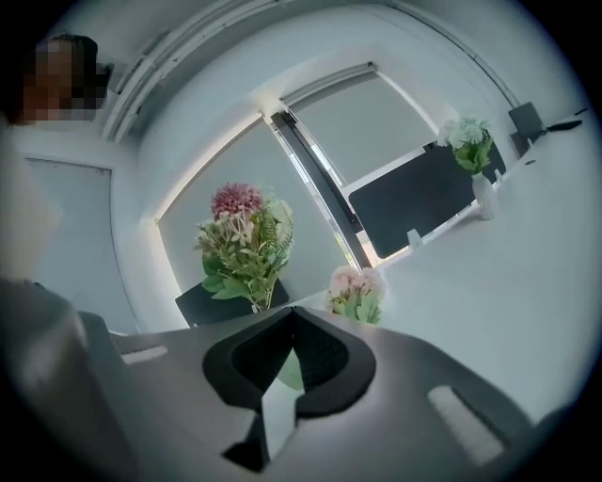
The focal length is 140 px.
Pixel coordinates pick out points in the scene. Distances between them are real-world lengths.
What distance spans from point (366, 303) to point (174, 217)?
1286 mm

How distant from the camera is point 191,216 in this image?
82.8cm

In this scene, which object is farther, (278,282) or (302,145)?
(302,145)

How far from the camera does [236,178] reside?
72.3 cm

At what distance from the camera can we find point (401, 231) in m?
0.389

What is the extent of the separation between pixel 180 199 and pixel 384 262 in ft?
4.246

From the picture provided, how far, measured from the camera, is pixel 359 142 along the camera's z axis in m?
0.604

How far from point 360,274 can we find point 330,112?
0.853m

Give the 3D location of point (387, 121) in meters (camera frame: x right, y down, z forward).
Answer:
(0.477, -0.630, 0.562)

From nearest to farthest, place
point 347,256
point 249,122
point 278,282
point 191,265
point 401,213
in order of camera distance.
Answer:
point 401,213, point 278,282, point 347,256, point 249,122, point 191,265

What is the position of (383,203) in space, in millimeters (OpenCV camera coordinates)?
(260, -107, 391)

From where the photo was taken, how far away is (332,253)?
63.0 cm

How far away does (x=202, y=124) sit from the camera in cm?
56.9

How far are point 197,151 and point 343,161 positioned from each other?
2.877ft

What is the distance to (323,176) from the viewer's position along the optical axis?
720mm

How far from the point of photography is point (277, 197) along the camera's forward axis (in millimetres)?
672

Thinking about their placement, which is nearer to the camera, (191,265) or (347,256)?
(347,256)

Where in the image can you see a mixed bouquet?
[246,241]
